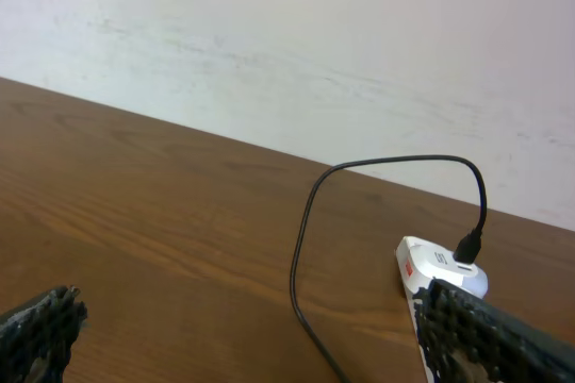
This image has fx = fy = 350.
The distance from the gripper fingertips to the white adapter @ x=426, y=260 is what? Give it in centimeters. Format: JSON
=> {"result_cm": 29.2}
